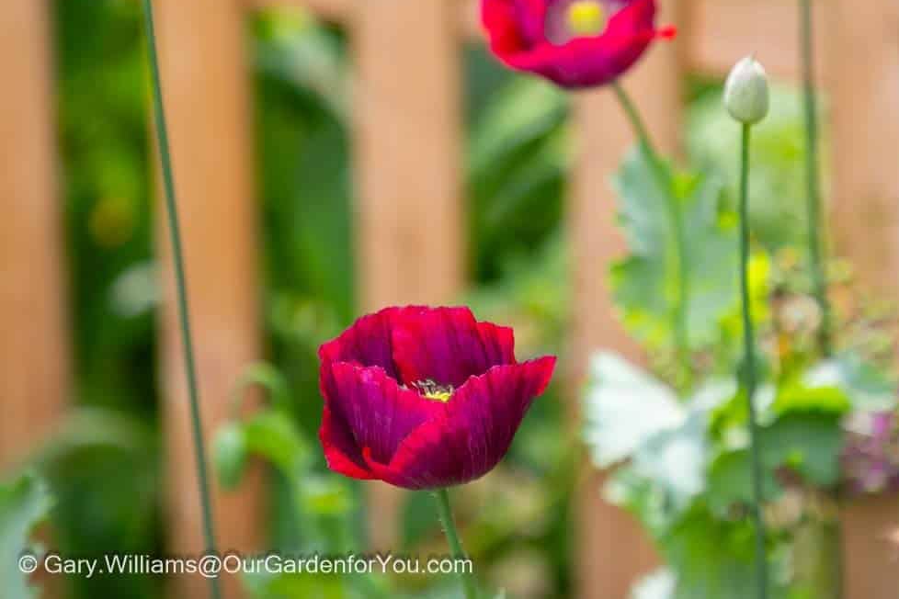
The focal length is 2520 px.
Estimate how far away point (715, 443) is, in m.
1.31
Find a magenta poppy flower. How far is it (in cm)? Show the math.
Pixel: (423, 396)
Opposite edges: (324, 412), (550, 377)
Apparent size = √((550 − 324)² + (412 − 377)²) = 229 px
True size ≈ 9.6 cm
Depth = focal length × true size / apparent size = 2520 × 9.6 / 229 = 105.6 cm
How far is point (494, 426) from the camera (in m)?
1.04
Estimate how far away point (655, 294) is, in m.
1.35
